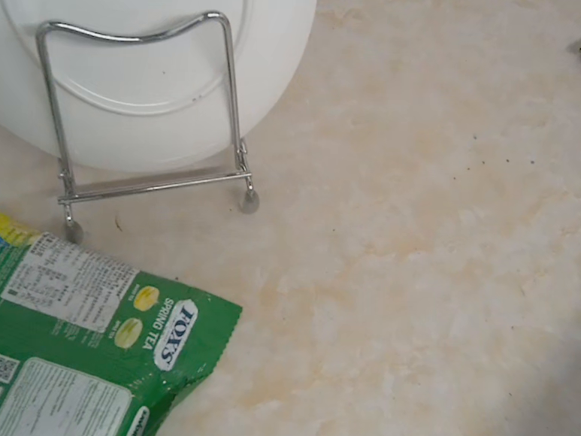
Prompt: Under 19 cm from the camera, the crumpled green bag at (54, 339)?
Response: no

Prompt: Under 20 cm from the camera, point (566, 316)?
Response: no

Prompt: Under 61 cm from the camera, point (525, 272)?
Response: yes

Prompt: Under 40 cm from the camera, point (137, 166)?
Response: yes

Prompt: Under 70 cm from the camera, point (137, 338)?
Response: yes

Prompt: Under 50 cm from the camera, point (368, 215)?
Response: yes

